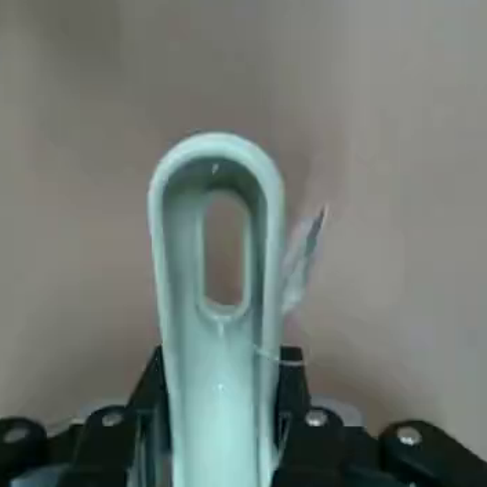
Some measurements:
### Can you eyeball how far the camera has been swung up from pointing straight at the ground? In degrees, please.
12°

